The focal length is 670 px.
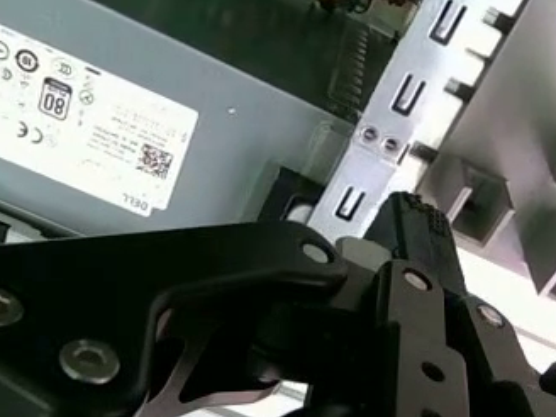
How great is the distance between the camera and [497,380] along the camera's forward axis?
101mm

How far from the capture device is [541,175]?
0.366m

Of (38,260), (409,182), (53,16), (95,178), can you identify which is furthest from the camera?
(409,182)

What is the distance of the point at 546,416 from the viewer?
0.294 ft

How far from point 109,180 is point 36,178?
0.025 meters

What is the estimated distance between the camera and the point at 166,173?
0.745ft

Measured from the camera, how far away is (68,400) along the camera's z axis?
2.79 inches

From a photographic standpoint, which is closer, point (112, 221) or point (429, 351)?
point (429, 351)

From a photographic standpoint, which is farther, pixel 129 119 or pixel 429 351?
pixel 129 119

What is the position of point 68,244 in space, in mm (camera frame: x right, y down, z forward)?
(-28, 5, 94)

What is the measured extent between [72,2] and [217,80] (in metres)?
0.046

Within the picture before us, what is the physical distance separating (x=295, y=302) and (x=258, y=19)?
180 mm

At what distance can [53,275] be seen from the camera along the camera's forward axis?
0.288 ft

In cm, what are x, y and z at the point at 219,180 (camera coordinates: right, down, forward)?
(-1.9, -0.9, 22.5)

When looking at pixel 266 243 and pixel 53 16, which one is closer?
pixel 266 243

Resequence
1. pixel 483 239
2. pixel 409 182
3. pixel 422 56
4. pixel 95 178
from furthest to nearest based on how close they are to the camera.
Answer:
pixel 409 182, pixel 483 239, pixel 95 178, pixel 422 56

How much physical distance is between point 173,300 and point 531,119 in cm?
30.7

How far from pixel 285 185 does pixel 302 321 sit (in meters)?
0.106

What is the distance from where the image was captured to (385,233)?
15.1 cm

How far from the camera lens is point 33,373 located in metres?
0.072

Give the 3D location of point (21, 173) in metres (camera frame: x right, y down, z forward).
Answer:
(-0.084, -0.011, 0.234)

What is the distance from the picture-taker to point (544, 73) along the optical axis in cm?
34.2
